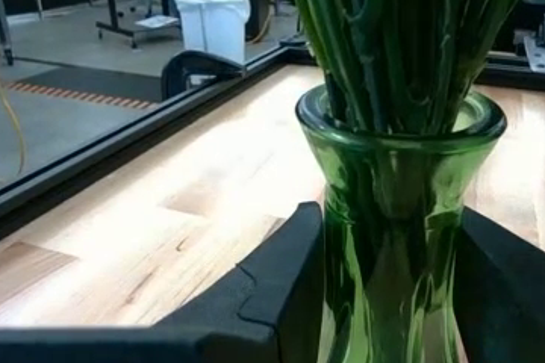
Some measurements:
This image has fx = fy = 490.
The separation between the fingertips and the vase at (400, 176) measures 3.2 cm.
